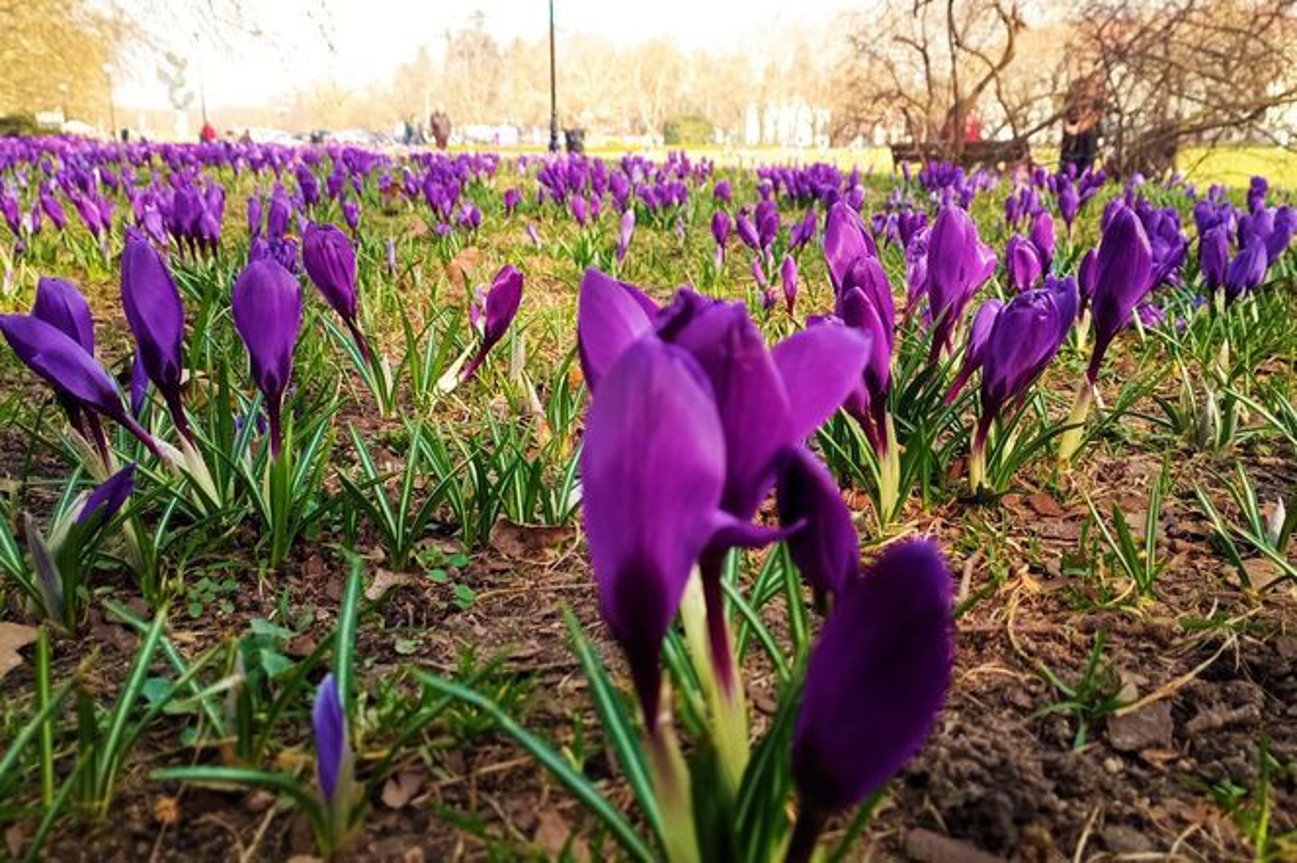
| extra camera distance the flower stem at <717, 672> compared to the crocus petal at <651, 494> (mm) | 35 |
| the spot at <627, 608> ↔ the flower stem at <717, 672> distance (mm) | 33 |
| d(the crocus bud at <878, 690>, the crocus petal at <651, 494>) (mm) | 39 |
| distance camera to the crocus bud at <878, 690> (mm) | 146 |
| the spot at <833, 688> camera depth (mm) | 148 |
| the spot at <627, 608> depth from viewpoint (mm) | 150 |
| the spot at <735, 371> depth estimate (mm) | 145 |
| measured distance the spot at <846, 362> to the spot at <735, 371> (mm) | 17 |
